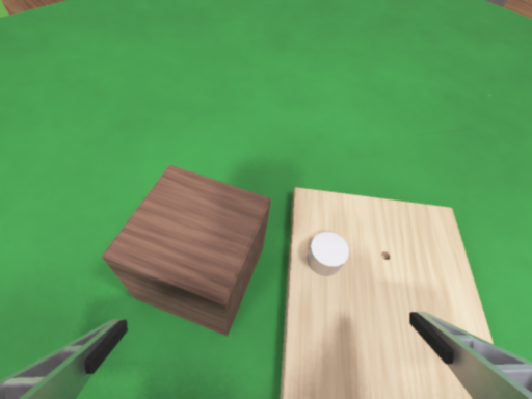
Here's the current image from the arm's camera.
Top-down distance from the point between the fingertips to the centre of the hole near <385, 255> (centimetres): 8.1 cm
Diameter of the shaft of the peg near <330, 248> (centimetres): 1.9 cm
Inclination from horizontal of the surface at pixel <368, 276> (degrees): 0 deg
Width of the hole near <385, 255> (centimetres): 0.5 cm
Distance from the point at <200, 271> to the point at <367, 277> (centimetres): 9.0 cm
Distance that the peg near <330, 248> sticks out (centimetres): 1.3 cm
